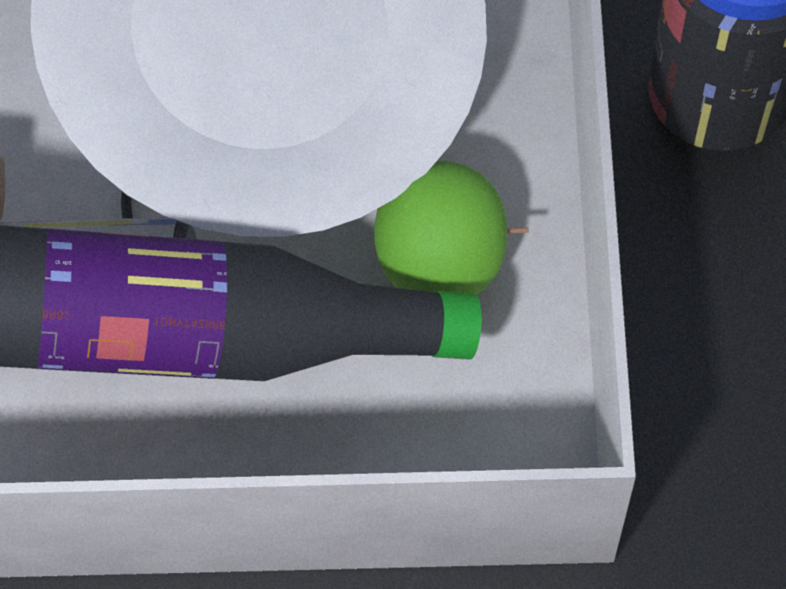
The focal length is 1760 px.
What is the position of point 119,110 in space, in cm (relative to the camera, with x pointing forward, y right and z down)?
(80.8, -12.5, -8.4)

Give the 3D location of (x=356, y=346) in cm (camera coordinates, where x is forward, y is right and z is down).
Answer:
(77.1, -1.6, 2.3)

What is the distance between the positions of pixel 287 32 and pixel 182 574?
10.15 inches

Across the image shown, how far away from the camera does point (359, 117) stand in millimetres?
826

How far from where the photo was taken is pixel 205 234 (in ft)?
2.87

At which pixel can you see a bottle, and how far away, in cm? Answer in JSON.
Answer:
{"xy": [205, 308], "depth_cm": 73.7}

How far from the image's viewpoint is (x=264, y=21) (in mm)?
833

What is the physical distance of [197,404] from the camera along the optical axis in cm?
83.8

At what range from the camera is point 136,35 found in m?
0.82

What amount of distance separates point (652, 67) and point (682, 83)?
40mm

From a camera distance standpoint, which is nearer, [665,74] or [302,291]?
[302,291]

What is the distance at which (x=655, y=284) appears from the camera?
85.8cm

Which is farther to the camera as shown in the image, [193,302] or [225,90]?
[225,90]

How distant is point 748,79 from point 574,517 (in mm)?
228

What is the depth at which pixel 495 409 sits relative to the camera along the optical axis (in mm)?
830

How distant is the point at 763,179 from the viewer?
0.88 metres

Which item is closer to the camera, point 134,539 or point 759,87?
point 134,539

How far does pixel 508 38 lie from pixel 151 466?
0.29 meters
